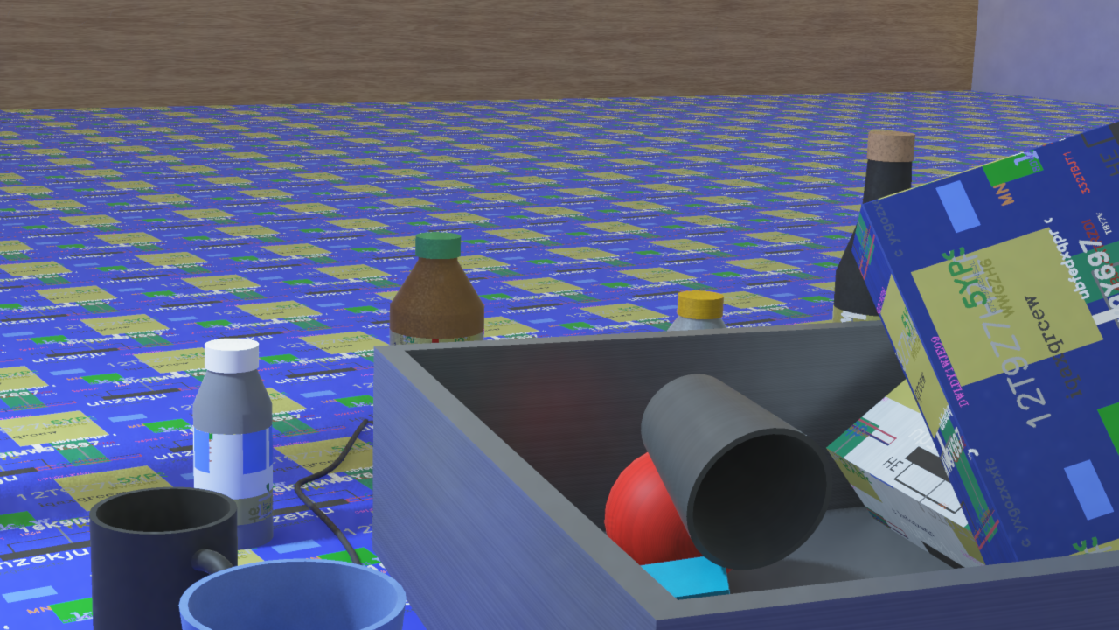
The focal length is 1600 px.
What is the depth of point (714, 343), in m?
0.95
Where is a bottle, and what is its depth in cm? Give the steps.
Pixel: (236, 437)
Edge pixels: (193, 444), (272, 444)
Size in the image = 272 - 193 = 79 px
True size ≈ 4.4 cm
Depth = focal length · true size / size in the image = 1600 · 4.4 / 79 = 89.1 cm
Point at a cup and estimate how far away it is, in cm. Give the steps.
Pixel: (746, 482)
Edge pixels: (697, 375), (787, 555)
Size in the image = √((787 - 697)² + (555 - 375)²) = 201 px
True size ≈ 9.5 cm
Depth = focal length · true size / size in the image = 1600 · 9.5 / 201 = 75.6 cm
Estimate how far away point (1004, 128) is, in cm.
374.1
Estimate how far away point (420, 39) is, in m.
3.94
